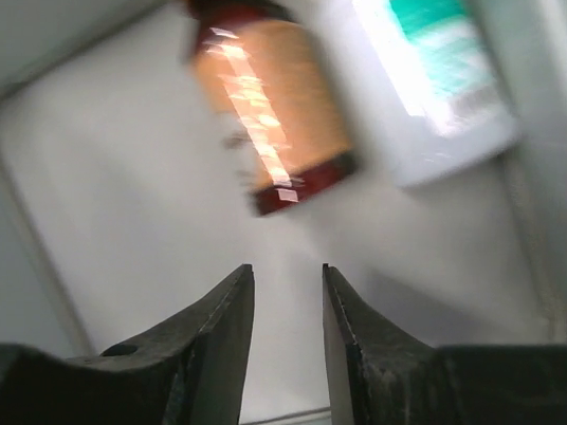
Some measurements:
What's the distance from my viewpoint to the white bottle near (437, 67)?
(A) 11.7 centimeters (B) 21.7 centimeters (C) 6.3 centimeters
A
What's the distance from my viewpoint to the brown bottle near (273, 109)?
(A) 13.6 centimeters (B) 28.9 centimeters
A
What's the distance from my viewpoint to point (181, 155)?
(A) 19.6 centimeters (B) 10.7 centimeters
A
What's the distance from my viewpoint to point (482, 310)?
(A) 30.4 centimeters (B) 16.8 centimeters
B
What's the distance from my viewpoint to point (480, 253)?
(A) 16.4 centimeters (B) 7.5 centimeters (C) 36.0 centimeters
A
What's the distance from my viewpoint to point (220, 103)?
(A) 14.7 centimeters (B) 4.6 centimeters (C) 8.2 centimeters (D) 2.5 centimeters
A
